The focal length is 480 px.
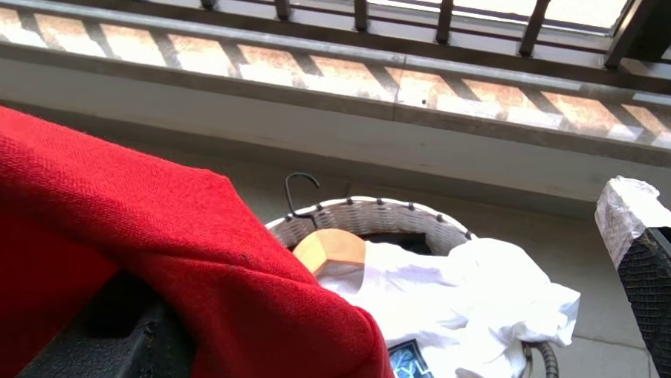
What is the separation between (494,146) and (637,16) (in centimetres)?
27.9

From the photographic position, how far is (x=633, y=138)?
2.333ft

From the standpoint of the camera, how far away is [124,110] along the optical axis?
1016 millimetres

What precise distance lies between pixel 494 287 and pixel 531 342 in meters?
0.069

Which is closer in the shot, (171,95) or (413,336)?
(413,336)

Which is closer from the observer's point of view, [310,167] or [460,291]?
[460,291]

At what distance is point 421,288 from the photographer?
548mm

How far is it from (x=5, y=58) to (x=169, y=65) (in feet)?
1.106

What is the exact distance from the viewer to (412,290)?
54.9cm

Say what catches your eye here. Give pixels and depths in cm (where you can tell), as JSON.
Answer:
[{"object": "wooden hanger", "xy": [329, 251]}, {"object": "white garment", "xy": [472, 312], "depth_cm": 51.7}]

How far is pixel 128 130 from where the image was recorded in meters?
1.092

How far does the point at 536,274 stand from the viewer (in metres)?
0.520

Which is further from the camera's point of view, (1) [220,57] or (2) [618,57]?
(1) [220,57]

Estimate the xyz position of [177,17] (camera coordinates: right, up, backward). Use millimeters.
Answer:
(-262, 288, -849)

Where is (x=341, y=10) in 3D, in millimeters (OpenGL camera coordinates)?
(12, 289, -794)

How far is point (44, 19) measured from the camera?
3.018ft

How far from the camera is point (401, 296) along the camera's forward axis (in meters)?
0.549

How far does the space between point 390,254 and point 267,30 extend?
452 mm
